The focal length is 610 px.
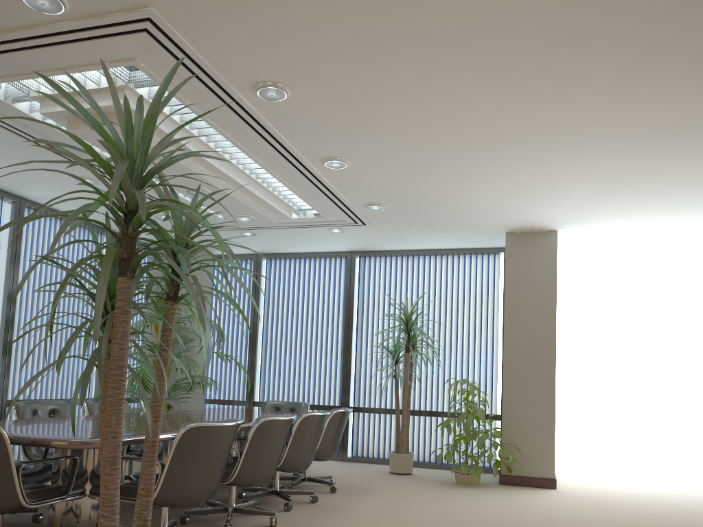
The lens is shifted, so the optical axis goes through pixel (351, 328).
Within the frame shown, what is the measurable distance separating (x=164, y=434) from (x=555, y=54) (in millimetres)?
3356

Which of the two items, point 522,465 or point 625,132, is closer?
point 625,132

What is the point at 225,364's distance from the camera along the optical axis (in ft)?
31.1

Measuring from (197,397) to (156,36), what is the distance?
21.1ft

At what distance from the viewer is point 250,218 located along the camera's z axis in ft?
21.3

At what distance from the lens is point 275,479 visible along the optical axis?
18.2 feet

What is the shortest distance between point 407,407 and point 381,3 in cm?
552

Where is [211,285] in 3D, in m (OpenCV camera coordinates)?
(-2.19, -0.67, 9.44)

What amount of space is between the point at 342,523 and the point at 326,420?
1385 millimetres

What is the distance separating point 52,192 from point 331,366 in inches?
170

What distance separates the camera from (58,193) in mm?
6583

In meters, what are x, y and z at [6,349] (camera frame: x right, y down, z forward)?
(-3.76, 0.24, 6.60)

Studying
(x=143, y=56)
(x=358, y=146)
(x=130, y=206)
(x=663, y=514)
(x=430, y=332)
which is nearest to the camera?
(x=130, y=206)

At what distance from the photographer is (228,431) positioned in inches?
153

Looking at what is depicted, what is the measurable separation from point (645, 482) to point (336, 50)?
686cm

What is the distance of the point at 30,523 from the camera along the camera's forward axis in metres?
4.47

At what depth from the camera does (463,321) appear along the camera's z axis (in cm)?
847

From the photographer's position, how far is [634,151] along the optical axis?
15.7 ft

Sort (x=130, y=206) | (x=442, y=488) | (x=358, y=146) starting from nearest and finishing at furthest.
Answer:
(x=130, y=206)
(x=358, y=146)
(x=442, y=488)

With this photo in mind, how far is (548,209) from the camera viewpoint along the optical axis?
6419 millimetres

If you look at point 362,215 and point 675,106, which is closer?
point 675,106

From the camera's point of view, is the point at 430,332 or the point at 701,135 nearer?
the point at 701,135

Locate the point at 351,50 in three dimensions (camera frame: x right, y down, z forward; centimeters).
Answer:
(0, -160, 349)
